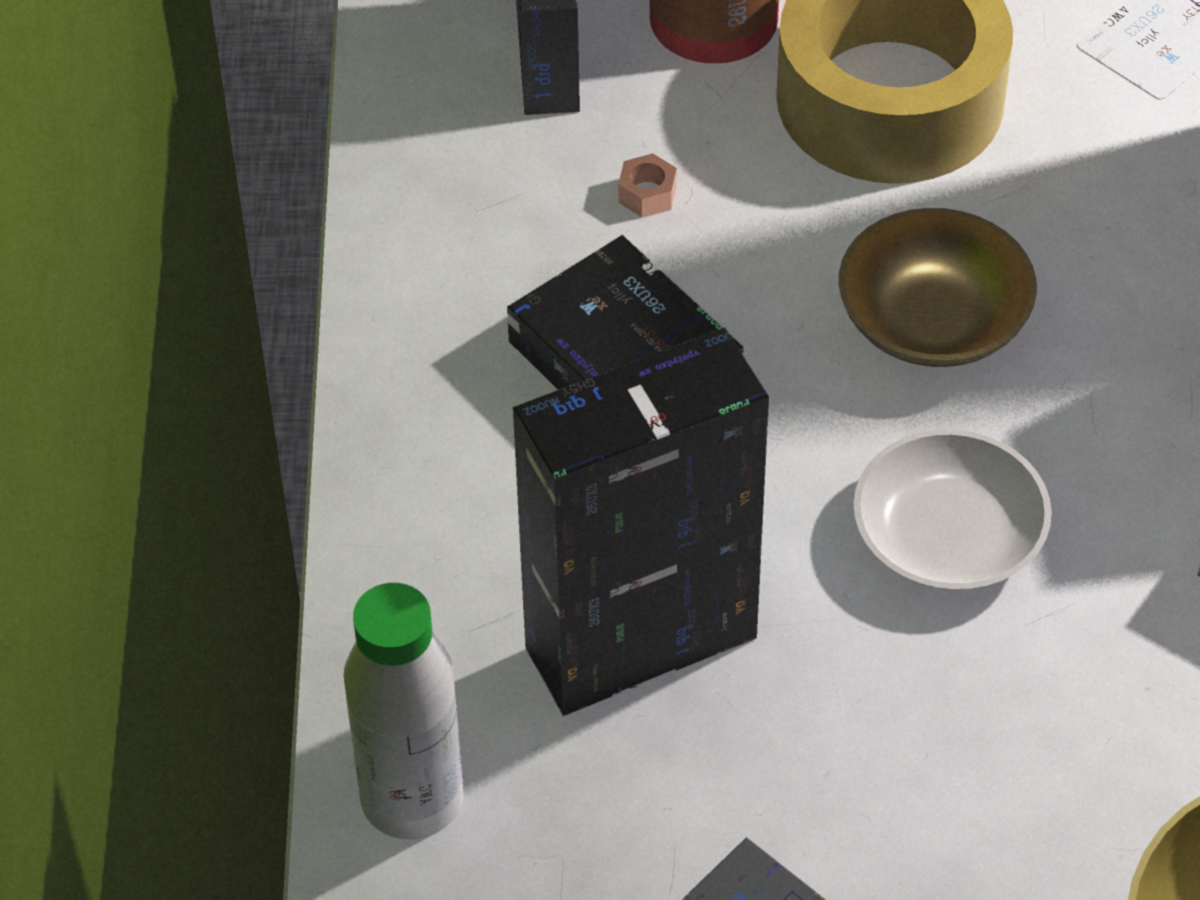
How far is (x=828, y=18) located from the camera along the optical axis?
1.57 meters

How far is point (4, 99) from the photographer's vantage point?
3.924 ft

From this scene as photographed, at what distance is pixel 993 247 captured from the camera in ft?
4.93

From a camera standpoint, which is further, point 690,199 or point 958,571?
point 690,199

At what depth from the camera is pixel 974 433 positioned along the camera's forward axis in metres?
1.44

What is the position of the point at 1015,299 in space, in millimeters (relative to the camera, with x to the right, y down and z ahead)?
(191, -69, 1491)

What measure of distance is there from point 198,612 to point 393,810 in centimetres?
43.8

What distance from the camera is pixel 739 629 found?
1384mm

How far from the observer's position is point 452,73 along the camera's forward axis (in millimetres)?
1600

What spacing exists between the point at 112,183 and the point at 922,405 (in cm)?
37.9

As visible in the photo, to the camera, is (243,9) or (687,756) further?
(243,9)

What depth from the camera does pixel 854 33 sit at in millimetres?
1599

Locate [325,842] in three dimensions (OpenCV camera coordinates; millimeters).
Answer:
(-113, 162, 1339)

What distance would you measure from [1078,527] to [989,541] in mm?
42

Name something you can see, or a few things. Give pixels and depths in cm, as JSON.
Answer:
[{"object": "bottle", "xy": [402, 715], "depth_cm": 126.4}, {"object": "bowl", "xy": [937, 286], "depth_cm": 150.9}]

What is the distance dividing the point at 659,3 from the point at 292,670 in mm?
784

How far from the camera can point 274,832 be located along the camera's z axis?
210.6 centimetres

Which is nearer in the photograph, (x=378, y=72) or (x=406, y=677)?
(x=406, y=677)
